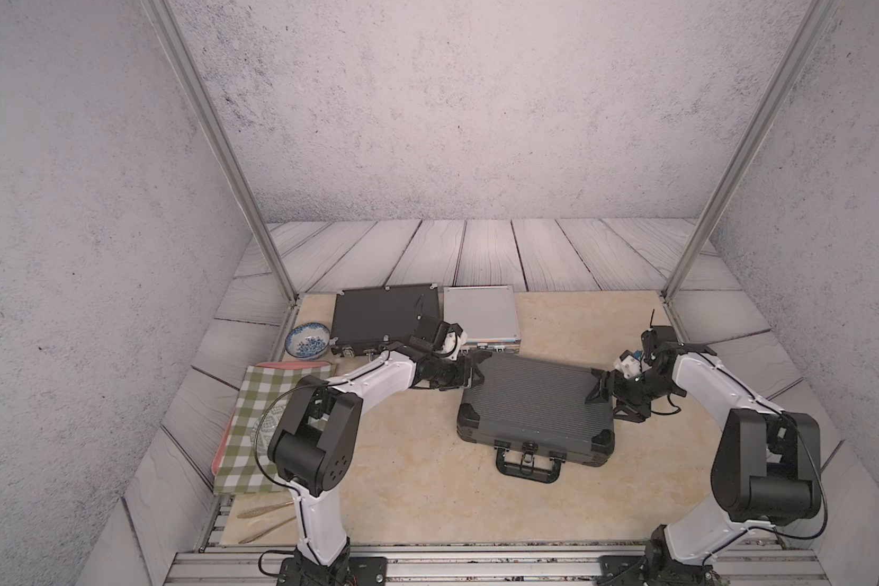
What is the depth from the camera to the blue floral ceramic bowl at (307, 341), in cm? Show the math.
True span ~ 11.4 cm
Edge pixels: (285, 341), (329, 341)
Span in pixels = 329 - 285 = 44 px
Focal length ~ 400 px
Distance from the camera = focal length * true span / span in pixels = 400 * 11.4 / 44 = 103.6 cm
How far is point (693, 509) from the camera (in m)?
0.586
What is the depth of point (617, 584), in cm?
73.0
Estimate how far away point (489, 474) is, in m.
0.875
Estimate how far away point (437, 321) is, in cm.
77.1
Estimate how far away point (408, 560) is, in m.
0.779
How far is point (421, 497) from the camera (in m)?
0.850
